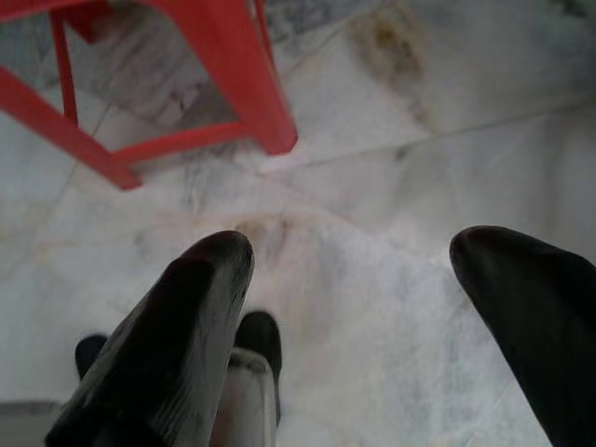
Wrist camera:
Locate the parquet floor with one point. I don't see the parquet floor anywhere in the frame.
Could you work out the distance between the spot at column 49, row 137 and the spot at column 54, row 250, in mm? Roughly 286 millimetres.
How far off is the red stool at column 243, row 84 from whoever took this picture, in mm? Roughly 440 millimetres.
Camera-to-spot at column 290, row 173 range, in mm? Roughly 661 millimetres.
